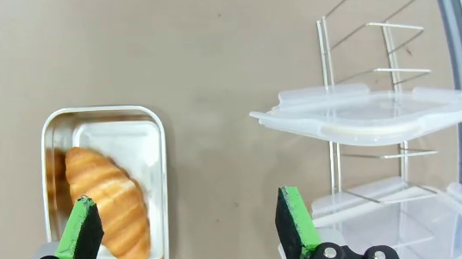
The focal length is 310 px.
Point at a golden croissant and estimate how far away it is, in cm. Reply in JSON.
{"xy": [93, 176], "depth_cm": 30.6}
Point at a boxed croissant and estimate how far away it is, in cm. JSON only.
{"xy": [103, 151], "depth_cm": 34.0}
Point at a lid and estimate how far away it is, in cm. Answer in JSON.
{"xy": [432, 112], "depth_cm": 15.4}
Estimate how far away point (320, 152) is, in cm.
32.3
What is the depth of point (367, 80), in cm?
31.8
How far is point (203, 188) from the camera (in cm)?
33.3
